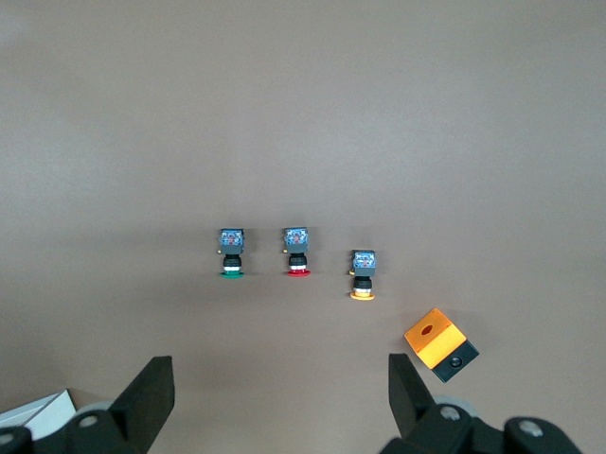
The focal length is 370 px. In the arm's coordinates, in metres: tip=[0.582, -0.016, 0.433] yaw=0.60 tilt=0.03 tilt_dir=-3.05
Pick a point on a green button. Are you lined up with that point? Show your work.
Green button: at (231, 253)
Where the gripper would land: (303, 240)
Gap right in the picture ≈ -0.113 m
Gap up in the picture ≈ -0.020 m
Picture right, in the arm's axes = (cos(yaw), sin(yaw)) = (cos(0.60), sin(0.60)) = (0.825, 0.565)
Picture up, in the arm's axes = (-sin(yaw), cos(yaw)) = (-0.565, 0.825)
Move = gap right * picture right + gap up * picture up = -0.113 * (0.825, 0.565) + (-0.020) * (-0.565, 0.825) = (-0.082, -0.080) m
Target = tip + move = (0.582, -0.016) + (-0.082, -0.080) = (0.500, -0.096) m
Distance to move = sqrt((-0.082)^2 + (-0.080)^2) = 0.115 m
Lined up (within 0.02 m)? 0.115 >= 0.02, so no
